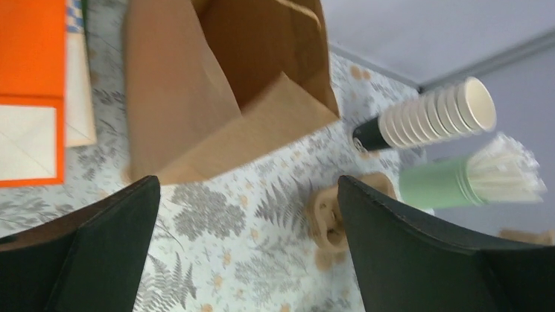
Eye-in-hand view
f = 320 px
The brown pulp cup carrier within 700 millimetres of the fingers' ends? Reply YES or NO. YES
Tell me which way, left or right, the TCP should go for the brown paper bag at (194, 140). left
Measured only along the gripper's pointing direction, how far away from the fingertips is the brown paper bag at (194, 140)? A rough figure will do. about 89 millimetres
